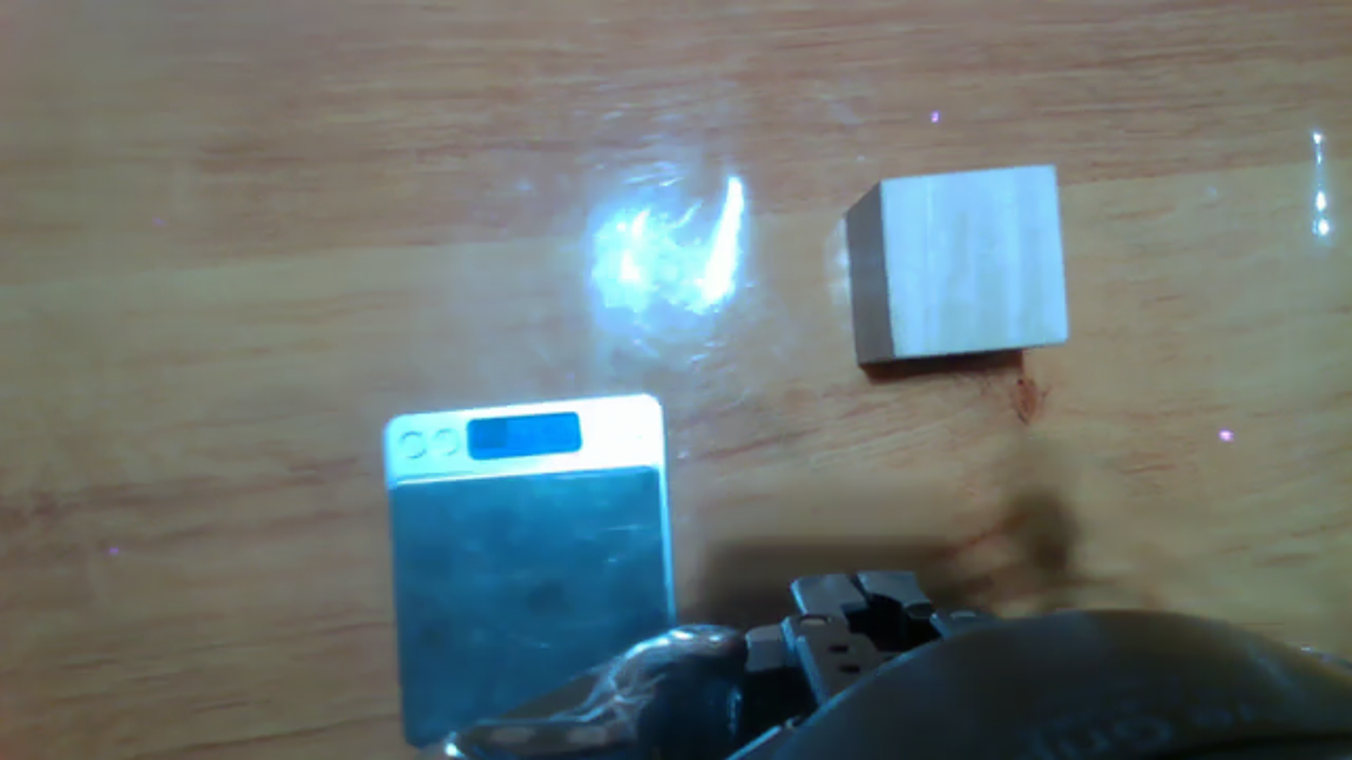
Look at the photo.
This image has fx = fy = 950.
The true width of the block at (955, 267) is 7.6 cm.
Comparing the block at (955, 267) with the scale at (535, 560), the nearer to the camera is the block.
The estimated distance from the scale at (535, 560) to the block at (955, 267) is 18.1 cm.
